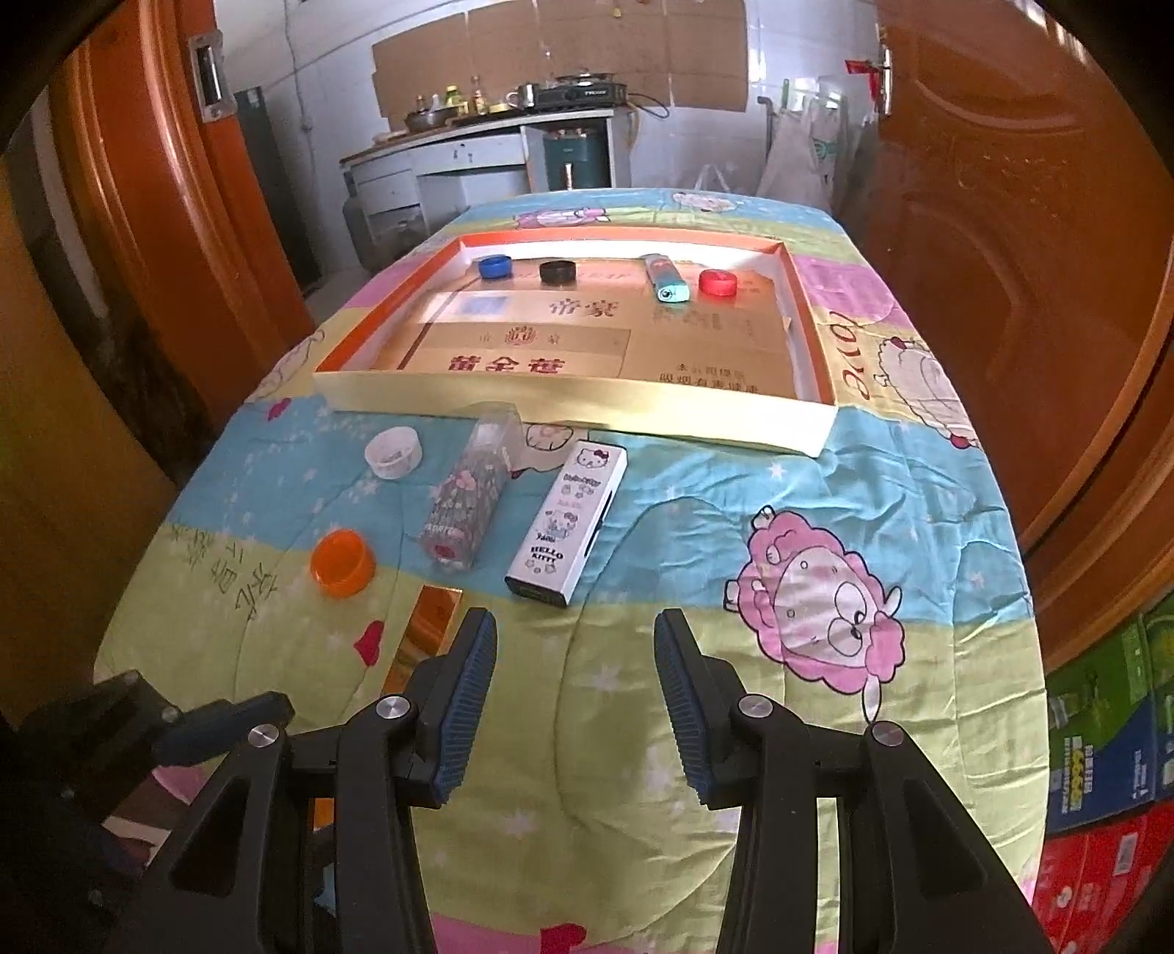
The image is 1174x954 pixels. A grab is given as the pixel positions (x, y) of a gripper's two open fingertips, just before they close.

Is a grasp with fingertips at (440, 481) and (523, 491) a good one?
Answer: Yes

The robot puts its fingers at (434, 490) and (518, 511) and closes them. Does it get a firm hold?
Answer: Yes

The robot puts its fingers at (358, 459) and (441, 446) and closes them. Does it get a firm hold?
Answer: Yes

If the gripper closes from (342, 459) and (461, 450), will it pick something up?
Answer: Yes

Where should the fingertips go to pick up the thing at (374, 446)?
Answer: [[343, 454], [459, 458]]

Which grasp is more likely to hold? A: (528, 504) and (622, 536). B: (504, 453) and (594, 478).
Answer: A

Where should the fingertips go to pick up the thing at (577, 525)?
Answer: [[523, 506], [627, 534]]

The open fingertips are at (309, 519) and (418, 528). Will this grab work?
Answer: No

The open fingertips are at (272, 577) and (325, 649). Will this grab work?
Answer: No

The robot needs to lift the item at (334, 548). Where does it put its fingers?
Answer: [[307, 604], [382, 528]]

